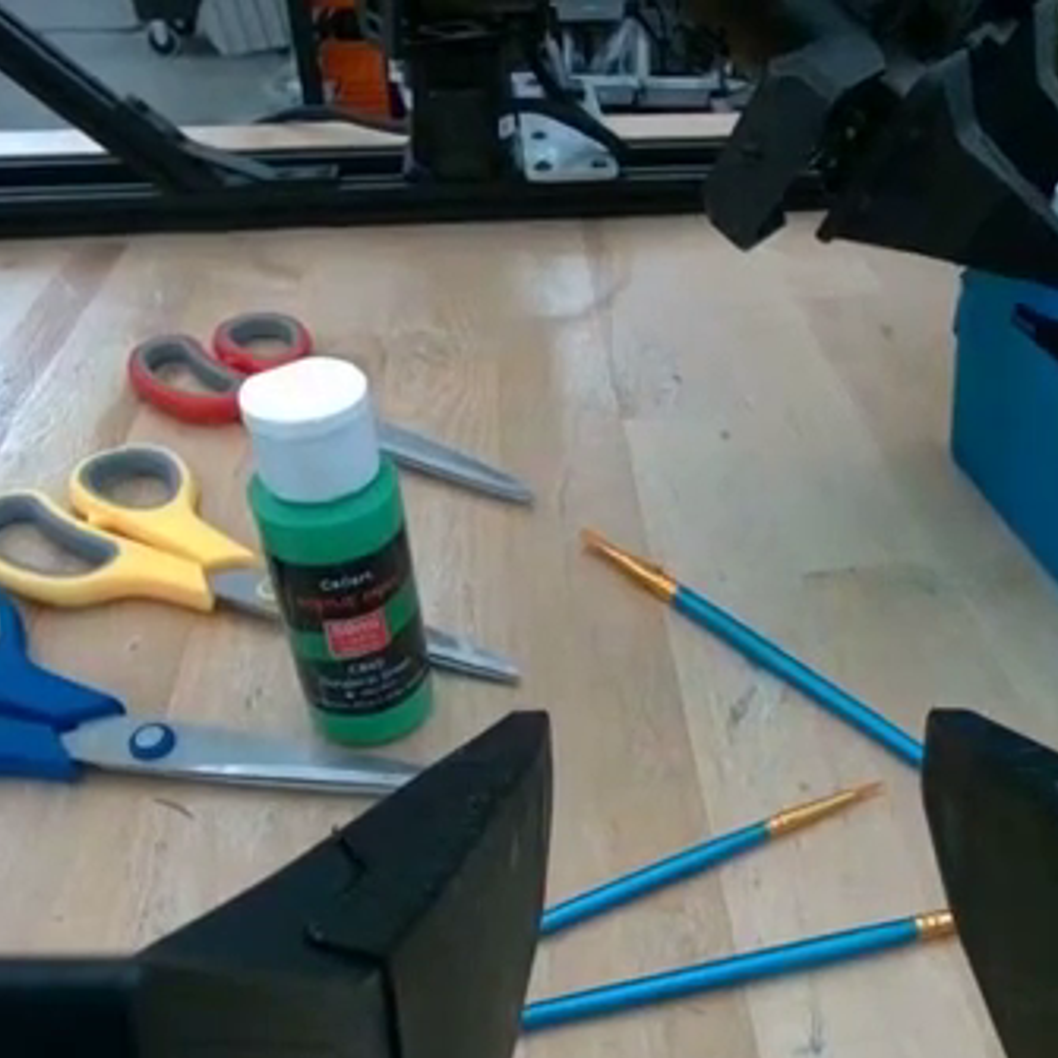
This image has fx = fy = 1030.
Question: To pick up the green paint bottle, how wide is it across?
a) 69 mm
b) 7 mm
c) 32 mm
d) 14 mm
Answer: c)

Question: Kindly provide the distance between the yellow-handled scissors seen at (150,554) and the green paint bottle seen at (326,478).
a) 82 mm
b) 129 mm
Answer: b)

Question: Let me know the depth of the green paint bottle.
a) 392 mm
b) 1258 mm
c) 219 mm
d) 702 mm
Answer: c)

